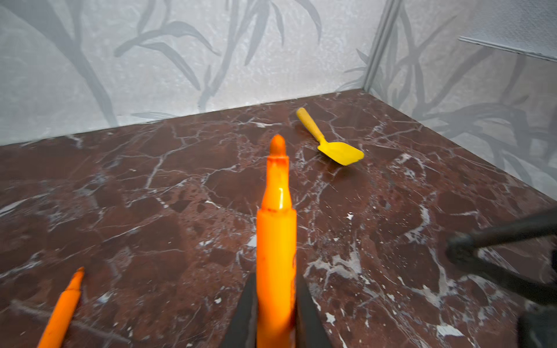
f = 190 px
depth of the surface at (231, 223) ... 29.0 cm.
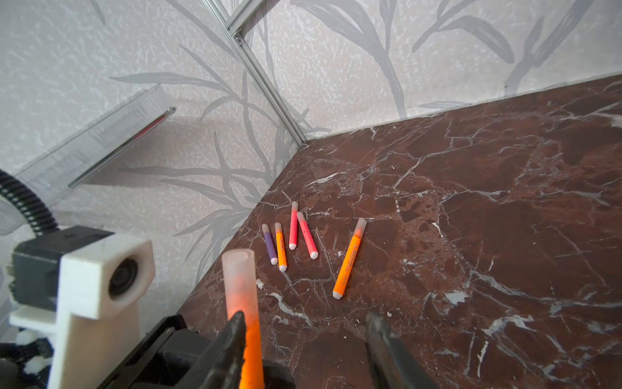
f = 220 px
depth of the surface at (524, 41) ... 36.5 cm.
